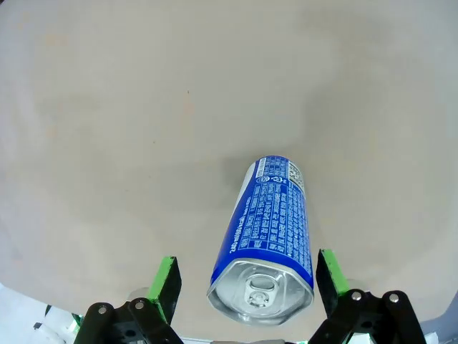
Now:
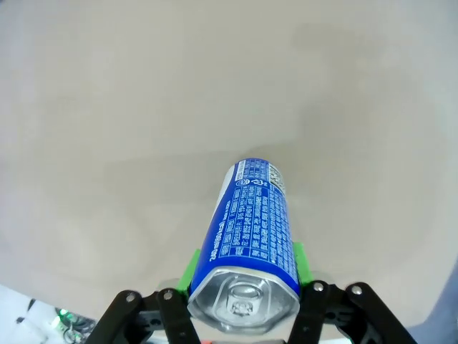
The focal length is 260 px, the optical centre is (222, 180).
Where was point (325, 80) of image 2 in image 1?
[324, 66]
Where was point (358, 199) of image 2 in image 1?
[369, 194]
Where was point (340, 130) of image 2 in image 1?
[346, 120]
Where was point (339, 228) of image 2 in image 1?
[350, 226]
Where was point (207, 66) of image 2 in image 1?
[194, 60]
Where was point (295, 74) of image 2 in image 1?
[291, 61]
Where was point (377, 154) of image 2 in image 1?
[388, 144]
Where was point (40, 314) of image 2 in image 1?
[57, 320]
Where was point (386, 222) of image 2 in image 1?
[401, 217]
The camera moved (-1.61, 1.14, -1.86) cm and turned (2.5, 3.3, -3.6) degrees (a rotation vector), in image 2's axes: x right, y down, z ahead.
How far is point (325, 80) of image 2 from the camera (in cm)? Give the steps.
In image 1: (324, 66)
Lens distortion: too large to triangulate
Estimated depth ≈ 20.4 cm
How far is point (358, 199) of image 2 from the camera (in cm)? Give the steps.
In image 1: (369, 194)
Lens distortion: too large to triangulate
Estimated depth ≈ 23.6 cm
